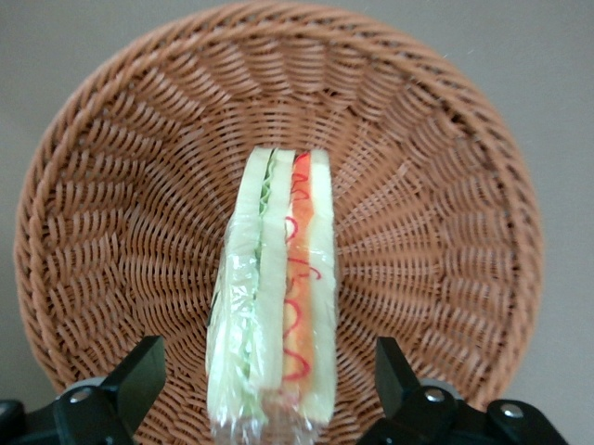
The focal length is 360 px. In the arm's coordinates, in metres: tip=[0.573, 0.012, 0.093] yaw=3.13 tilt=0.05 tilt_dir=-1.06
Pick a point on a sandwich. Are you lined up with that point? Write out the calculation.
Sandwich: pixel (277, 305)
Going straight down, the gripper lands at: (272, 342)
Gap right in the picture: about 0.004 m
Gap up in the picture: about 0.022 m
Picture right, in the arm's axes = (cos(yaw), sin(yaw)) = (cos(3.13), sin(3.13)) = (-1.000, 0.012)
Picture up, in the arm's axes = (-sin(yaw), cos(yaw)) = (-0.012, -1.000)
Move = gap right * picture right + gap up * picture up = 0.004 * (-1.000, 0.012) + 0.022 * (-0.012, -1.000) = (-0.004, -0.022) m
Target = tip + move = (0.573, 0.012) + (-0.004, -0.022) = (0.569, -0.010) m
Length of the move = sqrt((-0.004)^2 + (-0.022)^2) = 0.022 m
Lined up (within 0.02 m)? 0.022 >= 0.02, so no
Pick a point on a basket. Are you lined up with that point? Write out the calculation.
Basket: pixel (110, 186)
Going straight down, the gripper lands at: (272, 342)
Gap right in the picture: about -0.106 m
Gap up in the picture: about 0.071 m
Picture right, in the arm's axes = (cos(yaw), sin(yaw)) = (cos(3.13), sin(3.13)) = (-1.000, 0.012)
Picture up, in the arm's axes = (-sin(yaw), cos(yaw)) = (-0.012, -1.000)
Move = gap right * picture right + gap up * picture up = -0.106 * (-1.000, 0.012) + 0.071 * (-0.012, -1.000) = (0.105, -0.072) m
Target = tip + move = (0.573, 0.012) + (0.105, -0.072) = (0.678, -0.060) m
Length of the move = sqrt(0.105^2 + (-0.072)^2) = 0.127 m
Lined up (within 0.02 m)? 0.127 >= 0.02, so no
